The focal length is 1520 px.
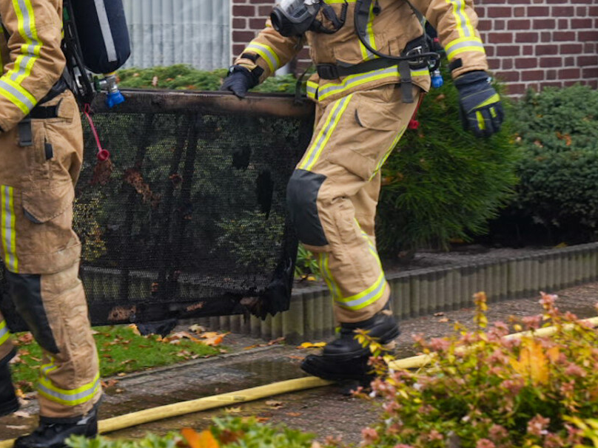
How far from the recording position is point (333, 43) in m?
6.34

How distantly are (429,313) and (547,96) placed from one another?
97.4 inches

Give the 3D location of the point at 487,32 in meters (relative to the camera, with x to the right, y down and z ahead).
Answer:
(1.26, -1.28, 10.15)

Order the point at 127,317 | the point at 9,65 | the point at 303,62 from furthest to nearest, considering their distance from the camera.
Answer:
the point at 303,62 → the point at 127,317 → the point at 9,65

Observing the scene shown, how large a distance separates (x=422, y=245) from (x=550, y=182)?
845 millimetres

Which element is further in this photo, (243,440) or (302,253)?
(302,253)

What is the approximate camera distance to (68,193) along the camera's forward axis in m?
5.37

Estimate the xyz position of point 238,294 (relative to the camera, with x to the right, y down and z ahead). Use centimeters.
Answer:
(-26, 30, 660)

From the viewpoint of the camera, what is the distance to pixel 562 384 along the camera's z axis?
3.78 m

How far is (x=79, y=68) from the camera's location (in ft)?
17.9

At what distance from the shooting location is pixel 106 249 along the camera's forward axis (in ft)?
20.5

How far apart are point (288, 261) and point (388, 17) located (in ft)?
3.85

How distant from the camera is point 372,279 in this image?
6.37 metres

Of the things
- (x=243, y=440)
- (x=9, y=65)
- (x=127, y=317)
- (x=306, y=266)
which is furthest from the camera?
(x=306, y=266)

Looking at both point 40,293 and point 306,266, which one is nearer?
point 40,293

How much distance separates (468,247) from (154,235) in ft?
10.9

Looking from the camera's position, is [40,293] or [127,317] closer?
[40,293]

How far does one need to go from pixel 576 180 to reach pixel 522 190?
348 mm

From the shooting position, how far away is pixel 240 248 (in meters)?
6.58

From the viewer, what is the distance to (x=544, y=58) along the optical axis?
1064 centimetres

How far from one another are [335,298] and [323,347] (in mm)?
607

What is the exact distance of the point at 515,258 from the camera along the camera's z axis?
8388mm

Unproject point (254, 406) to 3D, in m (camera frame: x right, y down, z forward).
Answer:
(-0.18, 0.72, 6.06)
